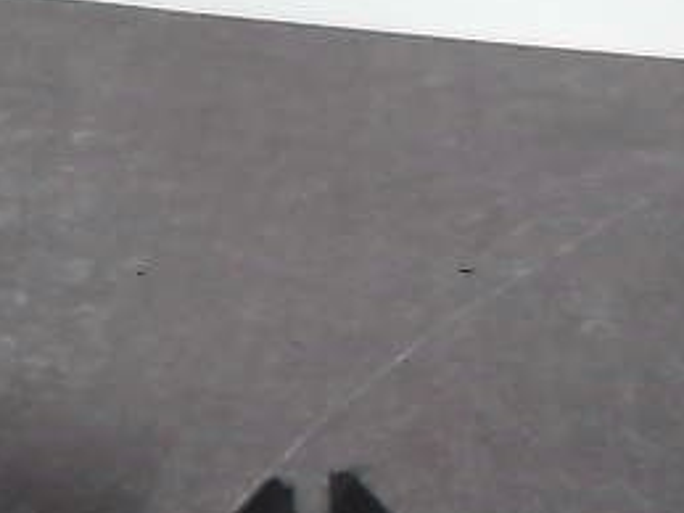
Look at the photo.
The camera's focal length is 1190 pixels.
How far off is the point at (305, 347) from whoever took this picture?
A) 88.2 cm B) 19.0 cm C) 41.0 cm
C) 41.0 cm

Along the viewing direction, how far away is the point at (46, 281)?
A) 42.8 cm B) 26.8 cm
A) 42.8 cm

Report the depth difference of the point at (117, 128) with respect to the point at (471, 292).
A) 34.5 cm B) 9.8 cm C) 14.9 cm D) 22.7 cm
B) 9.8 cm

